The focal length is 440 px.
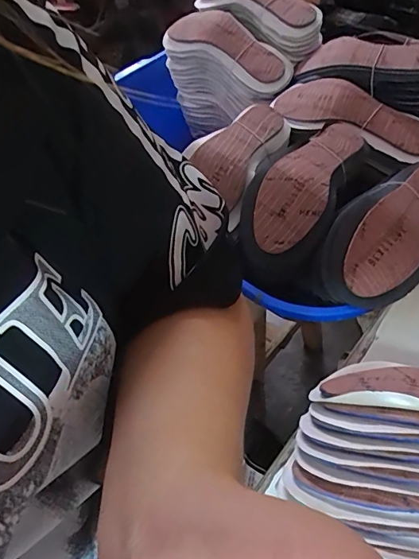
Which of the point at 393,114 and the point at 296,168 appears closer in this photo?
the point at 296,168

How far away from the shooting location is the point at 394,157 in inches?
23.49

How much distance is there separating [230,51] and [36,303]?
0.641 m

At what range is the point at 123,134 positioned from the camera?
245mm

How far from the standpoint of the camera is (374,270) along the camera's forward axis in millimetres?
479

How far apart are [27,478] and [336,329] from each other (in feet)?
4.067

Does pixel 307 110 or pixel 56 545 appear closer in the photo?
pixel 56 545

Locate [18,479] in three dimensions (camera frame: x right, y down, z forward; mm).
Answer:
(-81, 85, 190)

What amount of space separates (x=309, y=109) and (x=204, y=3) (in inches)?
12.11

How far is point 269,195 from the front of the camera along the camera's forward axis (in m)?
0.513

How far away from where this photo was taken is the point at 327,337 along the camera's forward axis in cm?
135.4

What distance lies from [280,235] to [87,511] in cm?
34.2

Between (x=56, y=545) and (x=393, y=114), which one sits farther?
(x=393, y=114)

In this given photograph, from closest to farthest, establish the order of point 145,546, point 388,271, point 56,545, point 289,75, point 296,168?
1. point 145,546
2. point 56,545
3. point 388,271
4. point 296,168
5. point 289,75

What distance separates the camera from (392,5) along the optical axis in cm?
122.8

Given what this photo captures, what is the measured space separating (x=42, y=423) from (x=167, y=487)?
3.29 inches

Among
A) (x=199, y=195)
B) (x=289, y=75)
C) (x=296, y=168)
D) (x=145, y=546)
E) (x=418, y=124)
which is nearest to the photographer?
(x=145, y=546)

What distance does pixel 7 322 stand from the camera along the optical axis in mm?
189

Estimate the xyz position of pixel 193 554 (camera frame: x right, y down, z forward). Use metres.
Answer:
(-0.004, 0.070, 0.114)

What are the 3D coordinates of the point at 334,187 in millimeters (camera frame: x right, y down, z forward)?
(149, -110, 531)

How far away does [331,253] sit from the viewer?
19.07 inches

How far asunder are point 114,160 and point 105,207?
0.027 metres

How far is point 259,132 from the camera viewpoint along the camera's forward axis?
0.588 meters
